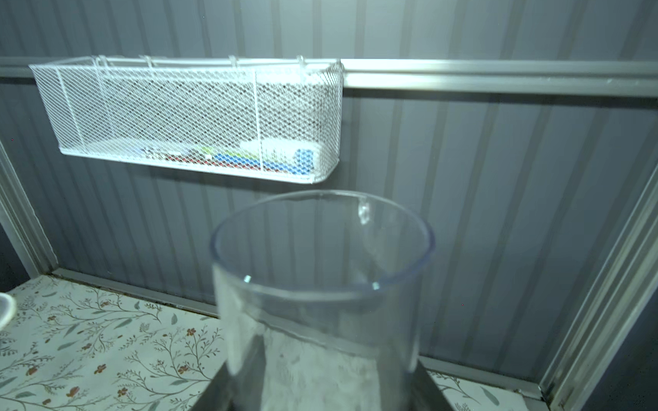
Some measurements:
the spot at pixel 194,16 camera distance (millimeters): 364
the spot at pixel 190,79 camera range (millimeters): 295
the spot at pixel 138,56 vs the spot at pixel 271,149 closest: spot at pixel 271,149
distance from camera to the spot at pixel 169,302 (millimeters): 596
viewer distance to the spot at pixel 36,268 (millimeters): 684
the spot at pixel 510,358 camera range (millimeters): 466
